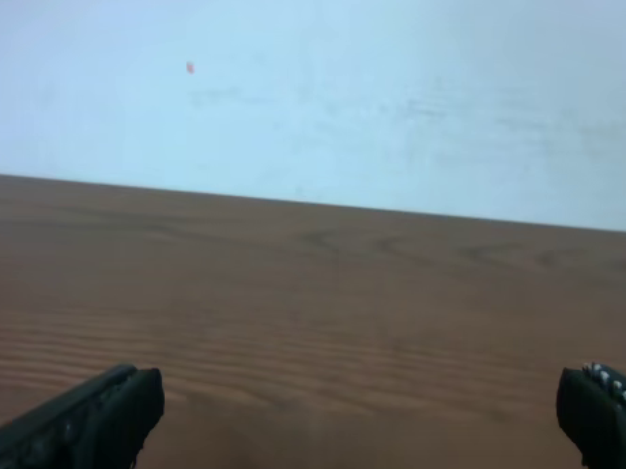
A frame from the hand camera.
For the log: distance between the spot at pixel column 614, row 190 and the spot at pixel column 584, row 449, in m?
About 0.635 m
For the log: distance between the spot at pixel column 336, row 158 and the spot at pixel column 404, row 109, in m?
About 0.111 m
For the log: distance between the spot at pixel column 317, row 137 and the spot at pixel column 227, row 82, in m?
About 0.131 m
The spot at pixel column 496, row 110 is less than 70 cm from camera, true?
Yes
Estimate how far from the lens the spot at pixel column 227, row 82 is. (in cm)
About 57.1 cm
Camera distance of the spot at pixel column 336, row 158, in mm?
About 601 mm
